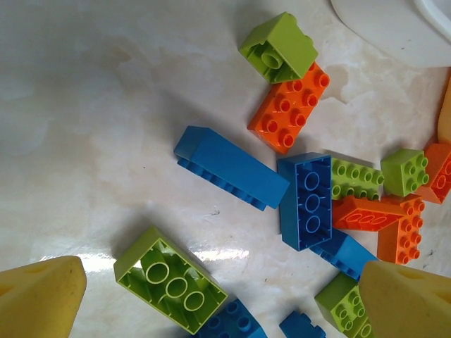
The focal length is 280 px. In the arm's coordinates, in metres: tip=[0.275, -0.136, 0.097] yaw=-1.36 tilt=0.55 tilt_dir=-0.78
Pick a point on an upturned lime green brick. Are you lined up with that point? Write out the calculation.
Upturned lime green brick: at (169, 278)
Going straight down, the gripper lands at: (159, 207)
Offset right in the image ≈ -0.001 m
Offset up in the image ≈ -0.038 m
Image right, in the arm's axes = (cos(yaw), sin(yaw)) = (cos(-1.36), sin(-1.36)) = (0.209, -0.978)
Image up, in the arm's axes = (-sin(yaw), cos(yaw)) = (0.978, 0.209)
Move = offset right * image right + offset up * image up = -0.001 * (0.209, -0.978) + (-0.038) * (0.978, 0.209) = (-0.037, -0.007) m
Target = tip + move = (0.275, -0.136) + (-0.037, -0.007) = (0.238, -0.143) m
Length of the move = sqrt((-0.037)^2 + (-0.007)^2) = 0.038 m
Lined up (within 0.02 m)? 0.038 >= 0.02, so no
